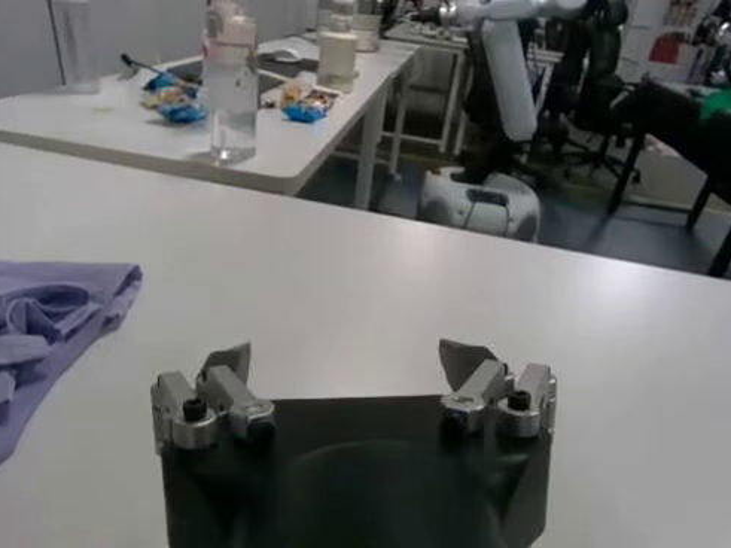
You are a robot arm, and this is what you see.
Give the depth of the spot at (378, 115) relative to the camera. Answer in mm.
roughly 1710 millimeters
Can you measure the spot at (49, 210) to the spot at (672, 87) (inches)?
roughly 111.9 inches
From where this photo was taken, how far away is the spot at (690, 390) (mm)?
roughly 396 millimeters
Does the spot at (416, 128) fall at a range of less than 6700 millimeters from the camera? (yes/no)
yes
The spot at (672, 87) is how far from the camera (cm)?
roughly 248.0 centimeters
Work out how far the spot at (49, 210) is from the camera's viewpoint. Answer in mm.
roughly 527 millimeters
